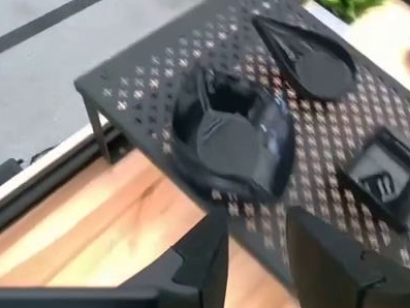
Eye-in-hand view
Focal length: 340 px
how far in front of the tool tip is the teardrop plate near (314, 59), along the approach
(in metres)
About 0.187m along the axis.
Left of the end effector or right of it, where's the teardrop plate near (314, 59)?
Hmm, right.
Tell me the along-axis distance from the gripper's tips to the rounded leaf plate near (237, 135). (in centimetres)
Estimated 13.7cm.
